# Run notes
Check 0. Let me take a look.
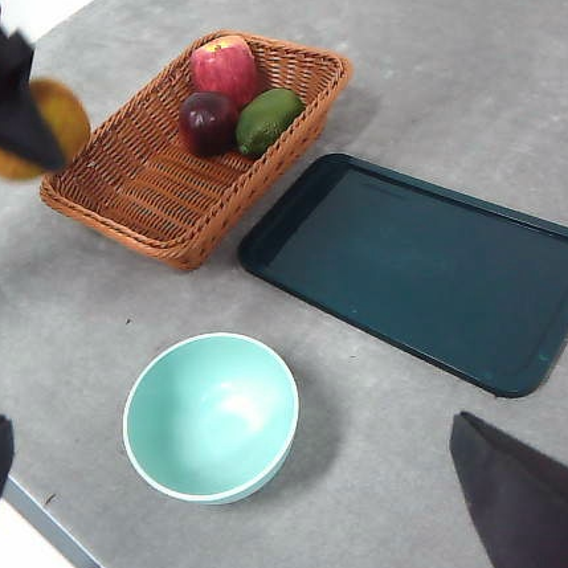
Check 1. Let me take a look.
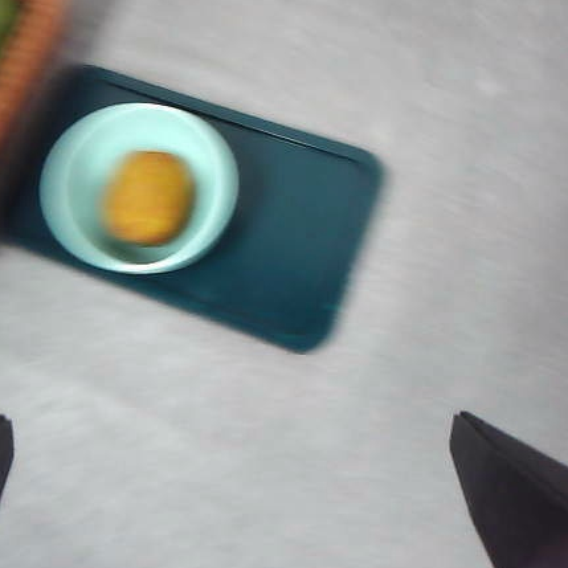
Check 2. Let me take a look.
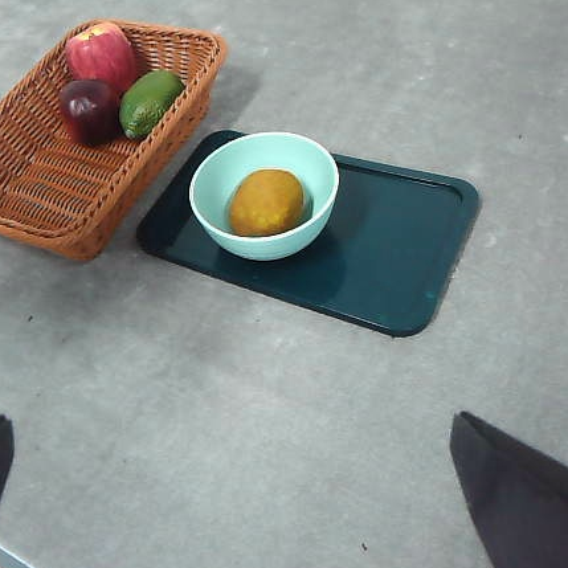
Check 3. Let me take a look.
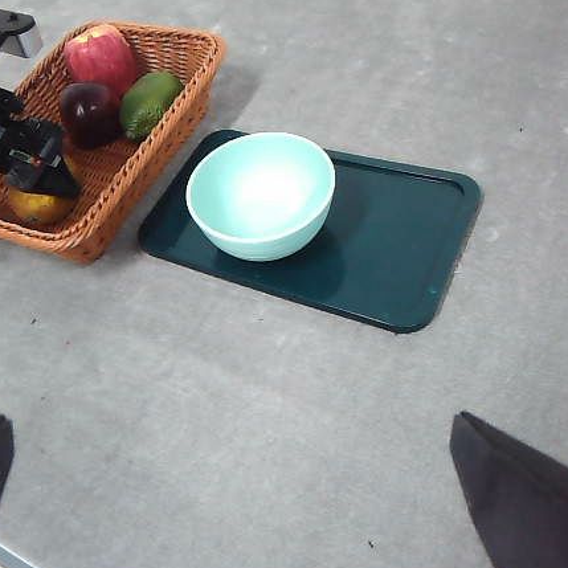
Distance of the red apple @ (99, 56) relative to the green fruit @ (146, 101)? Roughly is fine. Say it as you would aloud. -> Eighty-three millimetres
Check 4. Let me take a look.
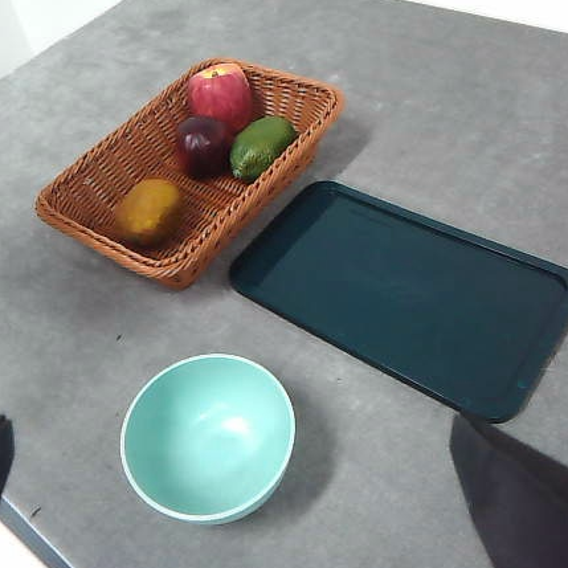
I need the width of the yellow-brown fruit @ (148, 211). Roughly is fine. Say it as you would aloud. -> Sixty-four millimetres
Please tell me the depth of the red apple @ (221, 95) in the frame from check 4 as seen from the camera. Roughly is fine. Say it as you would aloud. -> Six hundred eighteen millimetres
